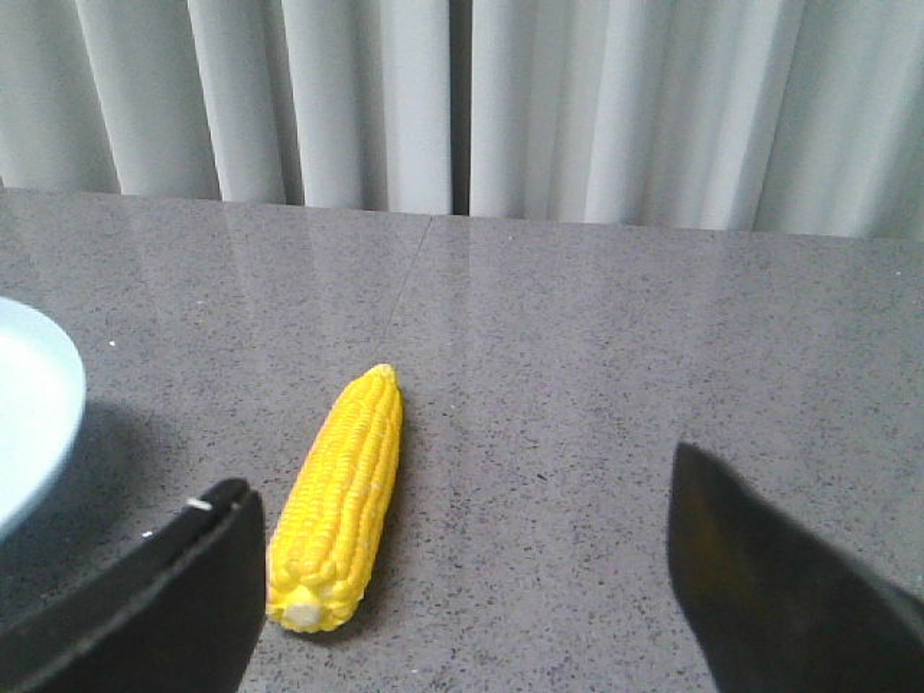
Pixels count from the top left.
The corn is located 9 inches from the end effector's fingertips.
